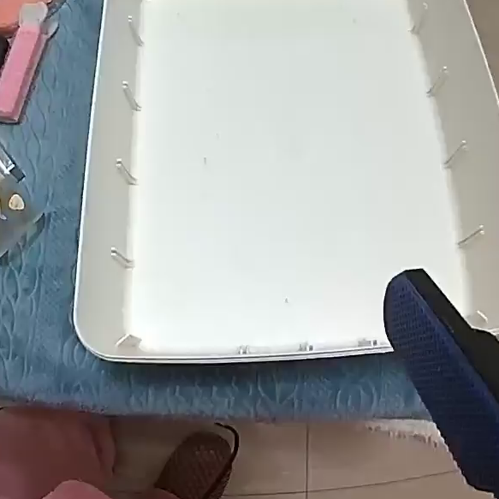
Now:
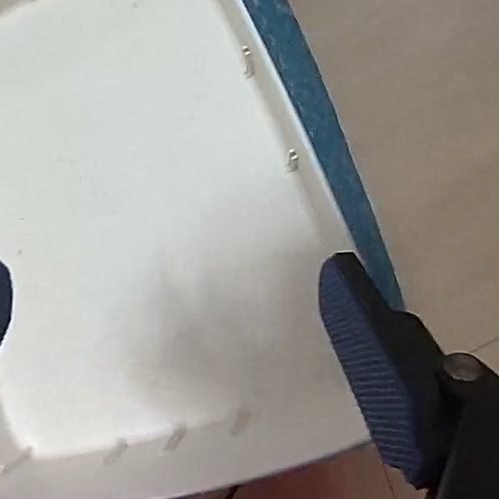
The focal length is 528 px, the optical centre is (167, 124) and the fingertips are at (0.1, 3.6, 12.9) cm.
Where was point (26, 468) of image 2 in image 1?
[136, 351]
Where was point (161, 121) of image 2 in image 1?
[356, 105]
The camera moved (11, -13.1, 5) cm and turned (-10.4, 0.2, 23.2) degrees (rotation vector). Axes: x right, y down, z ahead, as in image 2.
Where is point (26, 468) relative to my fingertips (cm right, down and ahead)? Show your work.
Match in image 1: (136, 351)
Lens distortion: too large to triangulate
Depth ≈ 26.1 cm
Right of the camera ≈ -8.6 cm
Down from the camera ≈ 20.8 cm
Offset = (right, down, depth) − fingertips = (-8.6, 20.8, 26.1) − (0.1, 3.6, 12.9) = (-8.7, 17.2, 13.2) cm
If I closed now, would that point be between the fingertips? no
